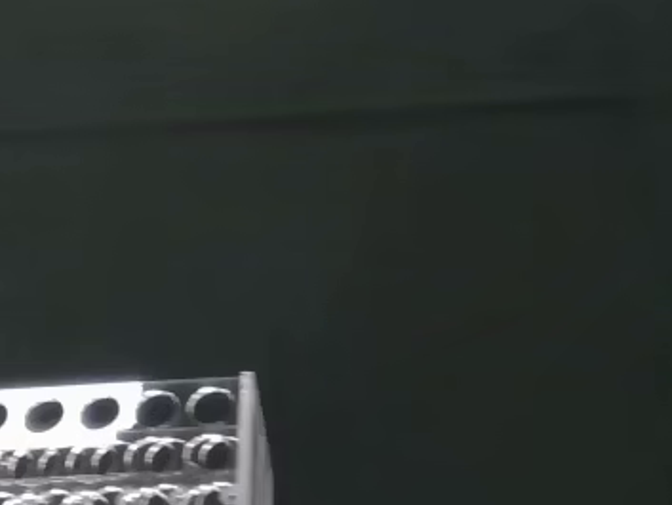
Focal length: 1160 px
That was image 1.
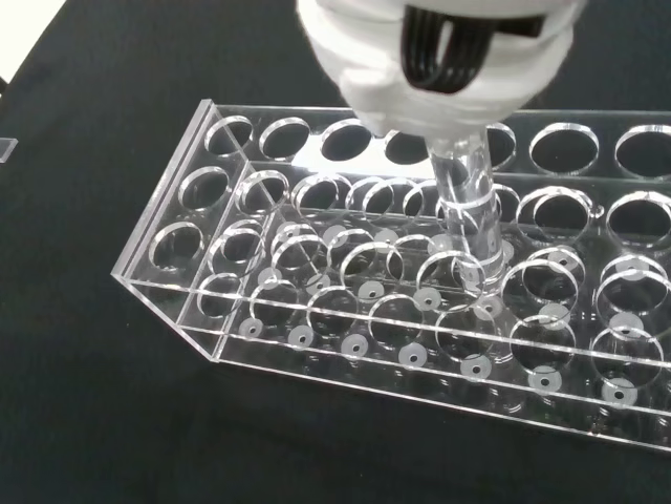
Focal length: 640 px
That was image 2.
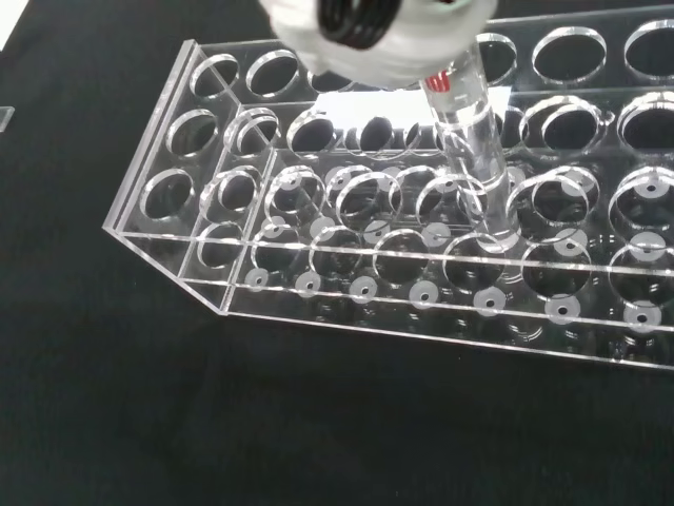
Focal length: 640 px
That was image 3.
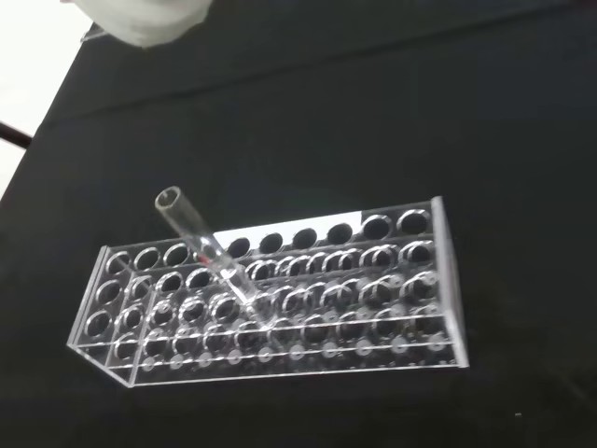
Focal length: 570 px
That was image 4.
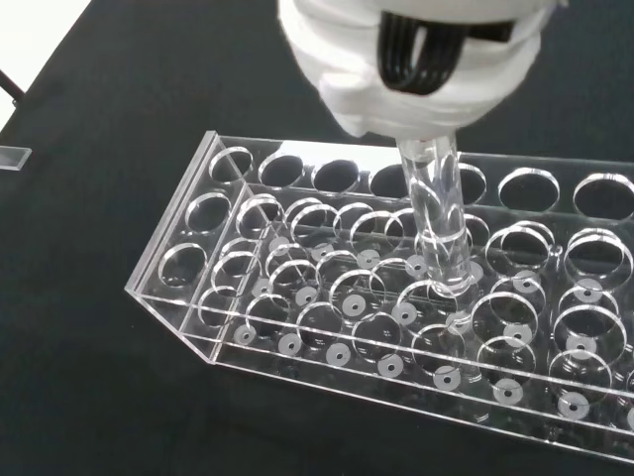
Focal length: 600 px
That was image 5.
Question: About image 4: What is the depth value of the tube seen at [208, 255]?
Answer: Along the camera's viewing axis, the tube seen at [208, 255] is 33.6 cm out.

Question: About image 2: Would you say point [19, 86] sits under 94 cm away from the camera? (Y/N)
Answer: Y

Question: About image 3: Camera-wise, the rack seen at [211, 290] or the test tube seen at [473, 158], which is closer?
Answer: Of the test tube seen at [473, 158] and the rack seen at [211, 290], the one nearer the lens is the test tube.

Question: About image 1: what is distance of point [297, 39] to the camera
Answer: The distance from the camera to point [297, 39] is 79.5 cm.

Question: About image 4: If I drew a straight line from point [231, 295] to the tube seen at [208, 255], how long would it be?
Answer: The segment joining point [231, 295] and the tube seen at [208, 255] has a length of 4.2 cm.

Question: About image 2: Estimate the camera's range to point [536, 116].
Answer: Point [536, 116] sits 20.1 cm from the camera.

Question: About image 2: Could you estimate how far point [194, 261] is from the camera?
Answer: Point [194, 261] has a depth from the camera of 22.4 cm.

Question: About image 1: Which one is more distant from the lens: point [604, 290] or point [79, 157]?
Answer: Measured from the camera, the farther of point [604, 290] and point [79, 157] is point [79, 157].

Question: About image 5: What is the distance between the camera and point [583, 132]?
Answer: The camera sees point [583, 132] at a depth of 29.7 cm.

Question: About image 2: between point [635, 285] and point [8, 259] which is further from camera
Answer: Comparing how far point [635, 285] and point [8, 259] are from the camera, the farther is point [8, 259].

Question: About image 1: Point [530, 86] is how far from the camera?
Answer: The picture puts point [530, 86] at a depth of 74.3 cm.

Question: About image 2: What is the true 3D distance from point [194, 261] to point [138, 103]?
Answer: A string stretched from point [194, 261] to point [138, 103] would measure 19.2 cm.

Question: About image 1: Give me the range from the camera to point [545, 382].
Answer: The camera's distance to point [545, 382] comes out to 57.3 cm.

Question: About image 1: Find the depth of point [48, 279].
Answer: By my estimate, point [48, 279] is 63.9 cm from the camera.

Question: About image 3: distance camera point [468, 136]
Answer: Point [468, 136] appears at a camera distance of 16.8 cm.

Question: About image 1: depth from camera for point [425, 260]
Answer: Point [425, 260] has a depth from the camera of 63.6 cm.

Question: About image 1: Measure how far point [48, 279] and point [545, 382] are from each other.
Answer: The 3D distance between point [48, 279] and point [545, 382] comes to 27.4 cm.

